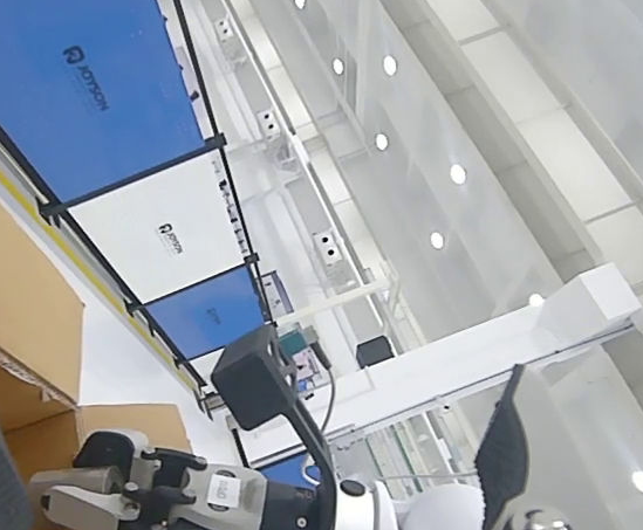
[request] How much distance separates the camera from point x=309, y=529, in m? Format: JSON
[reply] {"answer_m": 0.30}
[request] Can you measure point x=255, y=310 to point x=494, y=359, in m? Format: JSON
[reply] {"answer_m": 3.32}
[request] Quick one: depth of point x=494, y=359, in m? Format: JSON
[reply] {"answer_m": 7.10}
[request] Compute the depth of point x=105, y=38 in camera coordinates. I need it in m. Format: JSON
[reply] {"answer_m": 2.58}
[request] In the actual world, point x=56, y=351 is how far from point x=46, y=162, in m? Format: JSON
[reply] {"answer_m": 2.80}
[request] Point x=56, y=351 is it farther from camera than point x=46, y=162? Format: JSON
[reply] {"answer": false}
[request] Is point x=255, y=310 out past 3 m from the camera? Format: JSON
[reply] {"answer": true}
